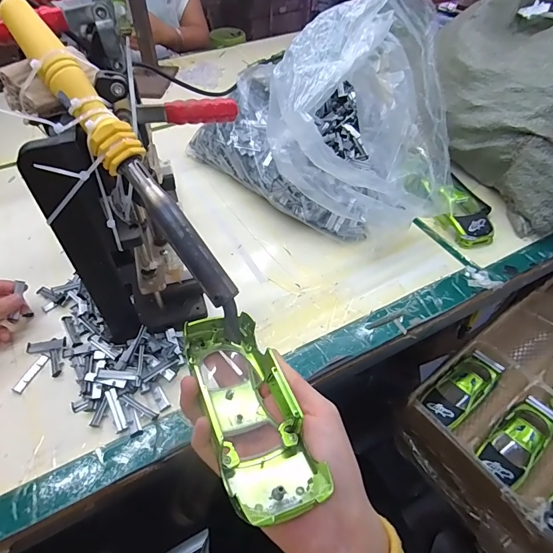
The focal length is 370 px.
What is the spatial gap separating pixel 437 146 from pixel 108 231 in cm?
42.2

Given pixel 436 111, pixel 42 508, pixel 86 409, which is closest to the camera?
pixel 42 508

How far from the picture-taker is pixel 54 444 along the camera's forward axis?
33.3 cm

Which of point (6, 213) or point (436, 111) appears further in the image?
point (6, 213)

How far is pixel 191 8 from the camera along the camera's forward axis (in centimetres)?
102.5

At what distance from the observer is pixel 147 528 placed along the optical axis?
0.797 m

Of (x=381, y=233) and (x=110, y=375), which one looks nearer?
(x=110, y=375)

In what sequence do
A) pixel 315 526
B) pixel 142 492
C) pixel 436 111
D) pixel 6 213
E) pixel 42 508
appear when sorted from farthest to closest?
1. pixel 142 492
2. pixel 6 213
3. pixel 436 111
4. pixel 42 508
5. pixel 315 526

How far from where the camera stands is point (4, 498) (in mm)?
305

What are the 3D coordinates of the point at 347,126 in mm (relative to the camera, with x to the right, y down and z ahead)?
(106, -229, 574)

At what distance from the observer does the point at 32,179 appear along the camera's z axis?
234 millimetres

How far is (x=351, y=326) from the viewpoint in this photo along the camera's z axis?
42.5cm

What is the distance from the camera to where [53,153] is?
22.8 centimetres

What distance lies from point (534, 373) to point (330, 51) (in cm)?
49.9

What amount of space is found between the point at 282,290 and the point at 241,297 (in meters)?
0.052

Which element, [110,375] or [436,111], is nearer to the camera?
[110,375]

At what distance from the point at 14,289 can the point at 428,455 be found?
54.4 centimetres

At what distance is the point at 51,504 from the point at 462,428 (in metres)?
0.487

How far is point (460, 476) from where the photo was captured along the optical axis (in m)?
0.474

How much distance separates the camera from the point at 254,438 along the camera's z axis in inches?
9.51

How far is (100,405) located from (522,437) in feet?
1.614

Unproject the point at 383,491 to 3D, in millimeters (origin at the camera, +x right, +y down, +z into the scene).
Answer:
(251, 507, 911)

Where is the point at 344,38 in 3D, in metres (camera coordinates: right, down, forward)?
(0.070, -0.249, 0.392)
